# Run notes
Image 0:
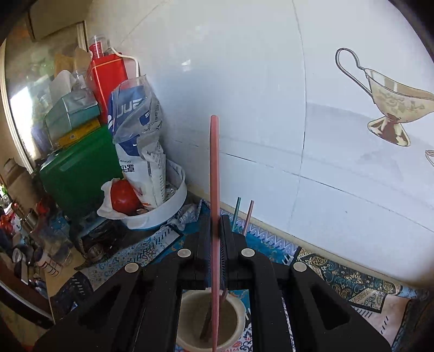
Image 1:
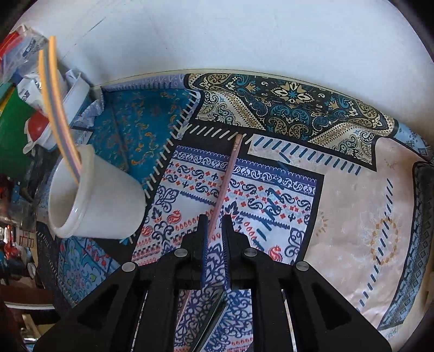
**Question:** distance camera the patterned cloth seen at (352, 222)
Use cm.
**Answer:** 12.2 centimeters.

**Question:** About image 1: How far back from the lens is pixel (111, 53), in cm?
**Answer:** 18.2 centimeters.

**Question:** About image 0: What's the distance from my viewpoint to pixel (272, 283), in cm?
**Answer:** 5.6 centimeters.

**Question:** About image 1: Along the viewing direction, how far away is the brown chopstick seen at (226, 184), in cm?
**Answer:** 16.9 centimeters.

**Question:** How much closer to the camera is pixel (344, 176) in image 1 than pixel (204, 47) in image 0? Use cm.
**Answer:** 3.9 centimeters.

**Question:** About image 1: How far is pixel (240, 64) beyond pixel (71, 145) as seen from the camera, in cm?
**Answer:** 4.5 centimeters.

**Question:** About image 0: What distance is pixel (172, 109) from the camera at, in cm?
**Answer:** 30.7 centimeters.

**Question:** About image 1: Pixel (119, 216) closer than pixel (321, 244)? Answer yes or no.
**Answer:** No.

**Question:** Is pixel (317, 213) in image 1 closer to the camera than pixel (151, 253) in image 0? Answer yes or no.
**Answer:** Yes.

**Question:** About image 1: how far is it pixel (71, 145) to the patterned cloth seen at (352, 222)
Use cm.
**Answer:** 28.3 centimeters.

